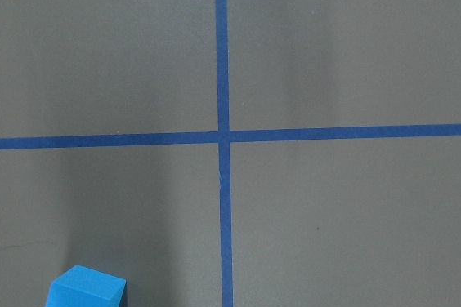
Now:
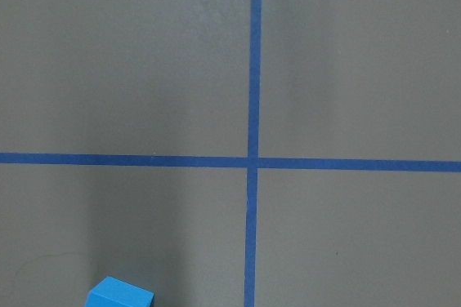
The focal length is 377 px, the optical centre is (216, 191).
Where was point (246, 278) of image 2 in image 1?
[223, 259]
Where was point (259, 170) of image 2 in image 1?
[231, 144]
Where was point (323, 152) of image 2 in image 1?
[298, 122]
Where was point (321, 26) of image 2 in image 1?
out of view
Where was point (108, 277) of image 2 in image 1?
[76, 265]
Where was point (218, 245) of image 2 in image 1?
[192, 226]
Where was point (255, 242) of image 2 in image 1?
[230, 221]
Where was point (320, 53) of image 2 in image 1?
[292, 14]
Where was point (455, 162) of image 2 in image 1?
[440, 126]
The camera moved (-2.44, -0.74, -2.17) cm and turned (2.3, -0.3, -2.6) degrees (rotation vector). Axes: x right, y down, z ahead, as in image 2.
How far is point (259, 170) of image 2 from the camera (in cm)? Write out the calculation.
Same point in image 1: (231, 144)
Lens distortion: small
Corrected for the turn = (231, 144) rotated by (-2.3, 0.3, 2.6) degrees = (235, 160)
Disparity in x = 235 - 259 = -24 px
Pixels from centre = 235 - 216 = 19 px
Depth = (focal length * move right - pixels from centre * move ahead) / disparity = (377 * (-2.44) - 19 * (-2.17)) / (-24) = (-919.88 - (-41.23)) / (-24) = -878.65 / (-24) = 36.6 cm
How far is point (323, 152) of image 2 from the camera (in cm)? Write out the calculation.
Same point in image 1: (298, 122)
Lens distortion: small
Corrected for the turn = (298, 122) rotated by (-2.3, 0.3, 2.6) degrees = (302, 141)
Disparity in x = 302 - 323 = -21 px
Pixels from centre = 302 - 216 = 86 px
Depth = (focal length * move right - pixels from centre * move ahead) / disparity = (377 * (-2.44) - 86 * (-2.17)) / (-21) = (-919.88 - (-186.62)) / (-21) = -733.26 / (-21) = 34.9 cm
